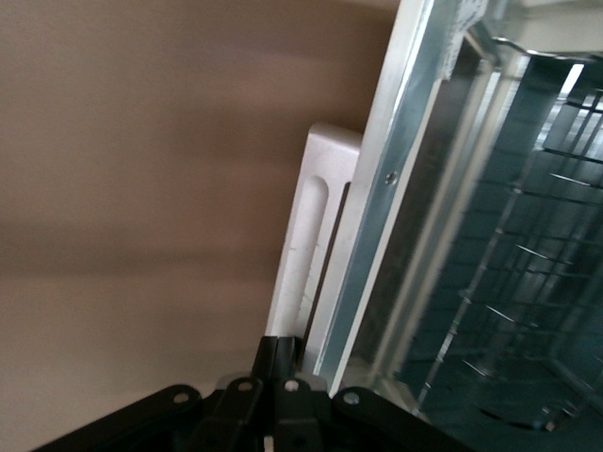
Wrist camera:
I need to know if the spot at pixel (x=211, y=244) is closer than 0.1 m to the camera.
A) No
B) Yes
A
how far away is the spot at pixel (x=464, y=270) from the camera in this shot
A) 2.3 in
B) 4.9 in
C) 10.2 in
C
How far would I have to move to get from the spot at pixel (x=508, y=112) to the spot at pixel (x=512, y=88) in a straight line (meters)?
0.014 m.
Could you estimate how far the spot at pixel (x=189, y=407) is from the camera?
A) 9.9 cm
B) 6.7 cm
A
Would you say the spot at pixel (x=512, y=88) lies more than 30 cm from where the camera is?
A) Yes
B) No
B
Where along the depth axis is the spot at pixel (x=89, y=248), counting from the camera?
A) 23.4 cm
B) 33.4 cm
A
